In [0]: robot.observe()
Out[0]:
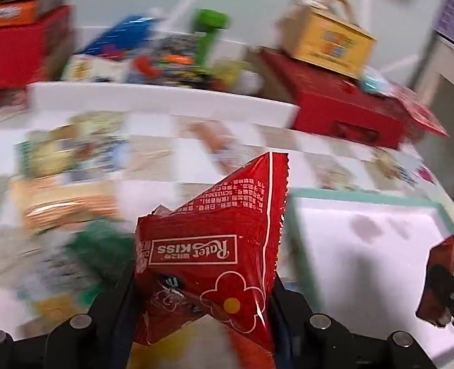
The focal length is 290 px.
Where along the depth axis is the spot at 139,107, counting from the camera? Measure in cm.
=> Approx. 38.2 cm.
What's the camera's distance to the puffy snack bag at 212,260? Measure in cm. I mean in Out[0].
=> Approx. 8.5 cm.
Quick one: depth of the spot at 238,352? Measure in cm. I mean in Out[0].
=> Approx. 19.8 cm.
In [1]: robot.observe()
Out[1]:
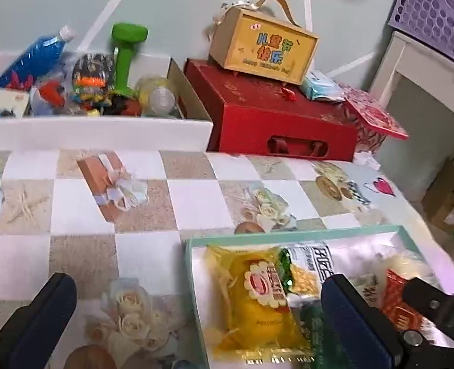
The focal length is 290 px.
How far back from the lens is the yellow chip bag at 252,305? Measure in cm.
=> Approx. 18.5 cm.
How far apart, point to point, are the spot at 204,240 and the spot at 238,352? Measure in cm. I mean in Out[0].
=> Approx. 15.6 cm.
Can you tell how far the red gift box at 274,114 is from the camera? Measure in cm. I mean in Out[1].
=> Approx. 47.9 cm.
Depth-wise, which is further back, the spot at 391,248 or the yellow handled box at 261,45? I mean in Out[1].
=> The yellow handled box at 261,45.
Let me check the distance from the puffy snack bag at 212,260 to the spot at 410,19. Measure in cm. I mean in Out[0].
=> Approx. 95.9 cm.
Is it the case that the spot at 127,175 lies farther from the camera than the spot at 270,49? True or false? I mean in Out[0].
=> False.
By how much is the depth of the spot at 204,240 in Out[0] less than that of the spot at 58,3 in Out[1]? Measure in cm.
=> 33.5 cm.
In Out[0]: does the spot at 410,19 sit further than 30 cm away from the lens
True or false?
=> True.
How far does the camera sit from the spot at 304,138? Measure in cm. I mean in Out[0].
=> Approx. 43.9 cm.
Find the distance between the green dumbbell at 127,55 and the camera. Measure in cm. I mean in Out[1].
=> Approx. 51.4 cm.
